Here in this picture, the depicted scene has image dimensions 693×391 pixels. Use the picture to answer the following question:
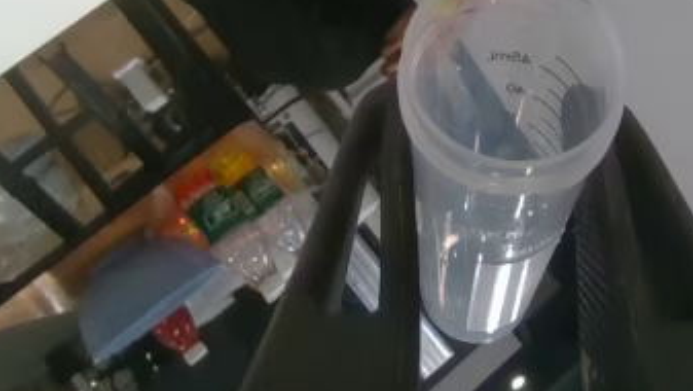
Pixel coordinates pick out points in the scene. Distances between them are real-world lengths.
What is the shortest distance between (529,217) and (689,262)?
0.087 feet

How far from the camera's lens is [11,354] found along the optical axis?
3030 millimetres

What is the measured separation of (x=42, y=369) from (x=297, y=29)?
2.722 metres

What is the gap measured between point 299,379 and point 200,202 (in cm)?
84.2

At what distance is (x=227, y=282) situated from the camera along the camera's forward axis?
3.145 feet

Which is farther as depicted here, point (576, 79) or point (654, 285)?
point (576, 79)

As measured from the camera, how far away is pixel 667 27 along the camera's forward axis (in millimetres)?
395

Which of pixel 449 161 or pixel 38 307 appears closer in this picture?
pixel 449 161

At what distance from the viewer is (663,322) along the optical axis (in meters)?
0.073

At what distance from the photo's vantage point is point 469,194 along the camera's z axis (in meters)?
0.097

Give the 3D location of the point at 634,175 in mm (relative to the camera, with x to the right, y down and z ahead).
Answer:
(41, -3, 92)

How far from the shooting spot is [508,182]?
0.302 ft

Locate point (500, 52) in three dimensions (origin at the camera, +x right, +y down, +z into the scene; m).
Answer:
(0.027, -0.025, 0.111)

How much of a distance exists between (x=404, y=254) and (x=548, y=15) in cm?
4.6

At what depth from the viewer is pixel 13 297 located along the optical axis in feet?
2.777

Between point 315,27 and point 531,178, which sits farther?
point 315,27

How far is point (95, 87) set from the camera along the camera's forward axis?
3.074 ft
